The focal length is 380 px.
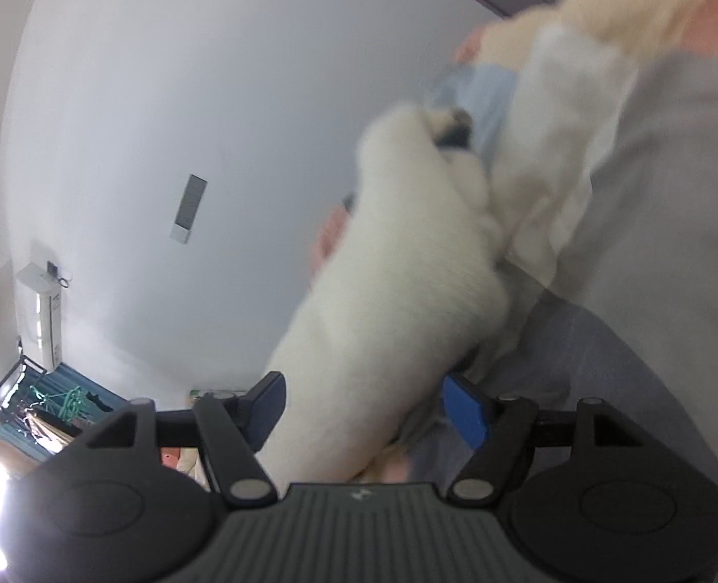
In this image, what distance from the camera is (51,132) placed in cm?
138.8

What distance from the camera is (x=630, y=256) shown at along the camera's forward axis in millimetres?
144

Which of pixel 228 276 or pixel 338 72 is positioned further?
pixel 228 276

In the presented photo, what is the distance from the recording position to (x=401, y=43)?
1.291 metres

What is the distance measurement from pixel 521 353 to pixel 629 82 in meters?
0.180

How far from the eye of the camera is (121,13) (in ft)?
3.709

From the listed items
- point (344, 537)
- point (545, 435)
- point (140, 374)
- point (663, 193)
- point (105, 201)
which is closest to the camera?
point (344, 537)

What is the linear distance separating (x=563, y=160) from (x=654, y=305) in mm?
125

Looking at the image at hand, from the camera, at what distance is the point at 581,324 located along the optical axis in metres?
0.158

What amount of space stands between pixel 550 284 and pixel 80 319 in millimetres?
2621

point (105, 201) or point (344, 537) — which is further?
point (105, 201)

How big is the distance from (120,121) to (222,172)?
59.9 cm

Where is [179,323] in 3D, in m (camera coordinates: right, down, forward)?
(-1.005, 0.182, 1.979)

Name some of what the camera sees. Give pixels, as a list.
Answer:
- fleece [398, 290]

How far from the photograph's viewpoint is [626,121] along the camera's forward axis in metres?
0.164

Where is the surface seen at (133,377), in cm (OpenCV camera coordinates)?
(-151.6, 58.1, 221.8)

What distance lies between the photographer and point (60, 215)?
5.342ft

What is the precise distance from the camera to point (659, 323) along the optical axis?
0.116m
